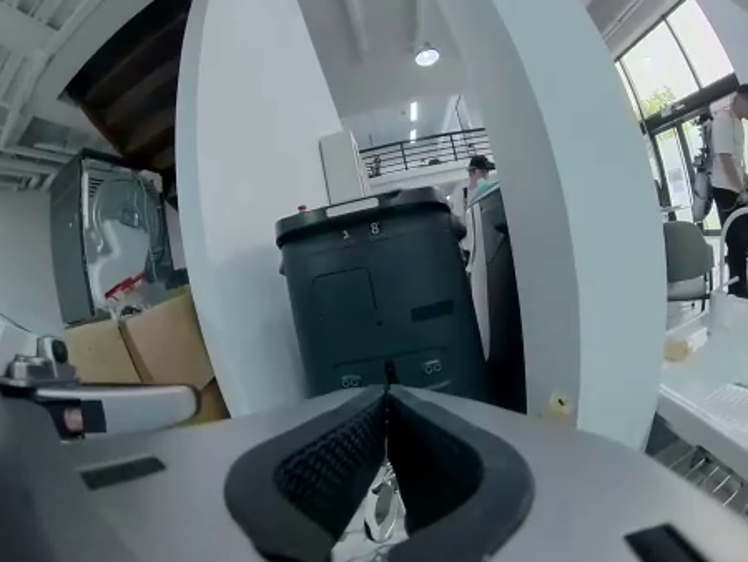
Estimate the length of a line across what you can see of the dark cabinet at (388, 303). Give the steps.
Real size: about 51.1 cm
Opposite edges: (293, 318), (469, 291)
Size in the image = sqrt((469 - 293)^2 + (318 - 291)^2) = 178 px
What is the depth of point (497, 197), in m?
0.820
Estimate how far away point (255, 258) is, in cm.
80.9
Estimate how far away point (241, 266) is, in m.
0.726
